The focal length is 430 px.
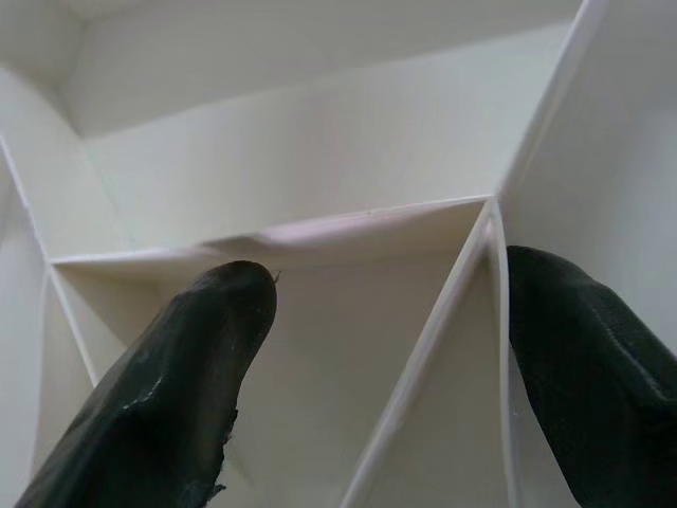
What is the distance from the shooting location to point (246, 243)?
122 millimetres

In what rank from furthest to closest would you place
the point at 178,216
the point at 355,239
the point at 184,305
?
the point at 178,216 > the point at 355,239 > the point at 184,305

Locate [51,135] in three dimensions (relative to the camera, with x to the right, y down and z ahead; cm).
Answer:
(-12.3, -4.9, 18.0)

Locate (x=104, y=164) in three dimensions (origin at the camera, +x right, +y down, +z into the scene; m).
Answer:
(-0.096, -0.035, 0.172)

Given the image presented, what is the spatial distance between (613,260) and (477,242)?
0.104ft

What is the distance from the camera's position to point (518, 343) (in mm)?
83

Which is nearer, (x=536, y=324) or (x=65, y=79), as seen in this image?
(x=536, y=324)

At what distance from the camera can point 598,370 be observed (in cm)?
6.3

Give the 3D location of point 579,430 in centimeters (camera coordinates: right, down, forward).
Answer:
(3.7, 2.8, 6.7)

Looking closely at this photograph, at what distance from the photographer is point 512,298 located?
0.083 meters

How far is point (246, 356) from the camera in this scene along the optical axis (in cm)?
8.8

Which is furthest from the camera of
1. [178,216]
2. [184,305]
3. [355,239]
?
[178,216]

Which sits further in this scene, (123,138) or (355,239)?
(123,138)

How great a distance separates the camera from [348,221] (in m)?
0.105

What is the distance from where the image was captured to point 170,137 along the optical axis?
162 millimetres

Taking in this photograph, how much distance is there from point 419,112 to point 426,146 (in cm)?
1.3

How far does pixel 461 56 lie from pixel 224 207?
8.3cm

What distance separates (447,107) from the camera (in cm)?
11.5

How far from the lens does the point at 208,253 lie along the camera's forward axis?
0.417ft

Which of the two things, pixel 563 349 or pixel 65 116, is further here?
pixel 65 116

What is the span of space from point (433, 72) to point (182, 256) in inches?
3.59
